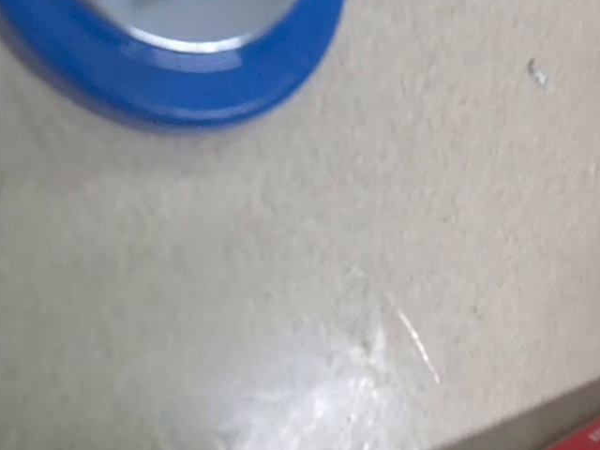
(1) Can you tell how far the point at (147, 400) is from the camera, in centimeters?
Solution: Seen from the camera, the point at (147, 400) lies at a depth of 7.8cm.
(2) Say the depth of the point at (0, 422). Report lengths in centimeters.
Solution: From the viewpoint of this photo, the point at (0, 422) is 7.2cm away.
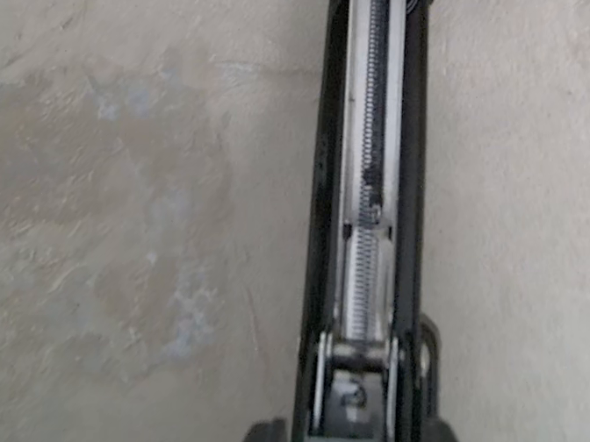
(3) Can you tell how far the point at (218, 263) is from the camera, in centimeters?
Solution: Seen from the camera, the point at (218, 263) lies at a depth of 15.7cm.
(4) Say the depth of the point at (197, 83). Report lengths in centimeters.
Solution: From the viewpoint of this photo, the point at (197, 83) is 16.2cm away.
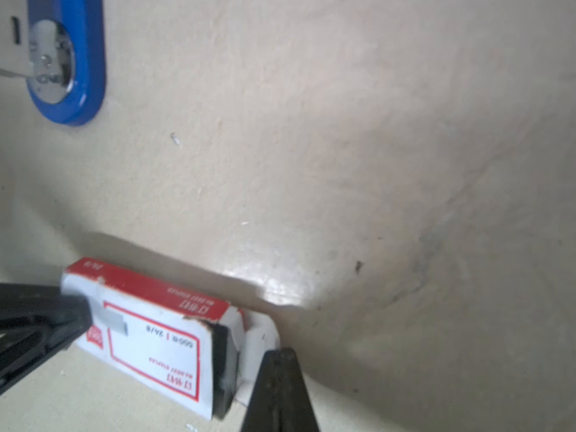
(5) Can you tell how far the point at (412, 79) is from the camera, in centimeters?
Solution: Seen from the camera, the point at (412, 79) lies at a depth of 7.6cm.
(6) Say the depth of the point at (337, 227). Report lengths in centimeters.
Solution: From the viewpoint of this photo, the point at (337, 227) is 9.0cm away.
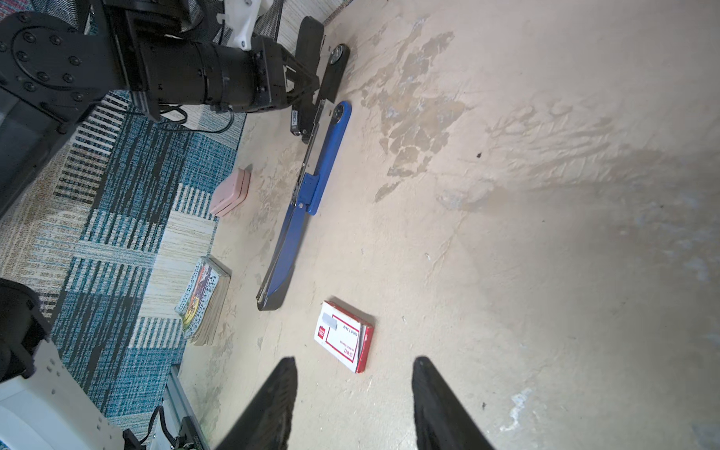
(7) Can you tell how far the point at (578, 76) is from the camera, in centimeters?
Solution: Seen from the camera, the point at (578, 76) lies at a depth of 17.6cm.
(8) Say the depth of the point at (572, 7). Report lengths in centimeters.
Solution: From the viewpoint of this photo, the point at (572, 7) is 18.8cm away.
